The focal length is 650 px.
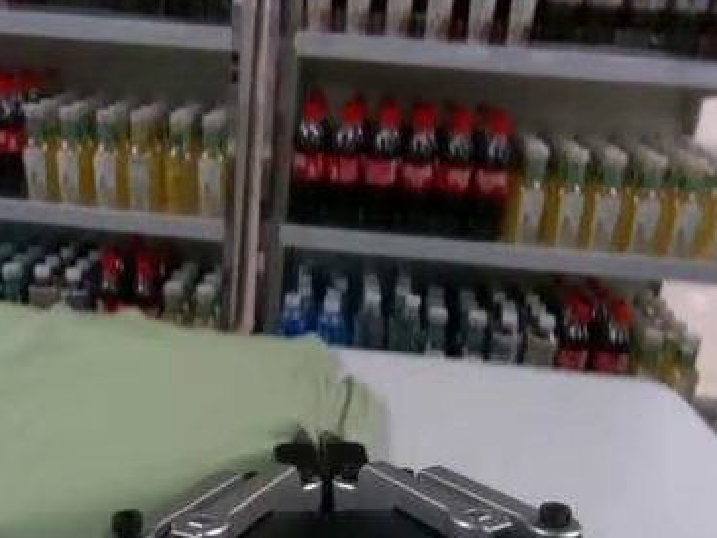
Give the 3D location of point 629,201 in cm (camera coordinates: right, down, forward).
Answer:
(50.2, -12.4, 127.0)

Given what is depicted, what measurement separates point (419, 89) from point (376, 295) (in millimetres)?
505

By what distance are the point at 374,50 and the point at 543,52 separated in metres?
0.296

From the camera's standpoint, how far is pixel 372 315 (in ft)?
4.327

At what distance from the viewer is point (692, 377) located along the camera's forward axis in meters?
1.352

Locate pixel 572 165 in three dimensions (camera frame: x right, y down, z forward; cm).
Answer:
(39.2, -18.9, 125.6)

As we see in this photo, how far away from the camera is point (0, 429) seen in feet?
1.366

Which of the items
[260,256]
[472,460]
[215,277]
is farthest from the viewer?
[215,277]

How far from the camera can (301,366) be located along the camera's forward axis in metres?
0.553

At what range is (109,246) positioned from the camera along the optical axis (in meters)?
1.508

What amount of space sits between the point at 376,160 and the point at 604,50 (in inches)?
17.83

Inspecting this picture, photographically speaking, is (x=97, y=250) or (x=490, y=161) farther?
(x=97, y=250)

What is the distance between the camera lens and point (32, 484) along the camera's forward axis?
36.9 cm

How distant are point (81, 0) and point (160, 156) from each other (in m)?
0.320

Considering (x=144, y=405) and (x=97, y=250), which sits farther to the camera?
(x=97, y=250)

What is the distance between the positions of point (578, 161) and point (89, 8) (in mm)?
965

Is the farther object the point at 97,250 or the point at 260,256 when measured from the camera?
the point at 97,250

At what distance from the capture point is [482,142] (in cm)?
126.9

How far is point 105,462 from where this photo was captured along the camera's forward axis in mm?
398

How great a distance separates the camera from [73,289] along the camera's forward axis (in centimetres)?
131.6

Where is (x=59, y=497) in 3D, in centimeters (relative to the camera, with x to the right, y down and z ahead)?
(-17.5, 13.4, 36.0)

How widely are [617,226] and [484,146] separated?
297 mm

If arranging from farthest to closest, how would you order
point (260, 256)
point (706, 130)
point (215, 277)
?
point (706, 130) > point (215, 277) > point (260, 256)
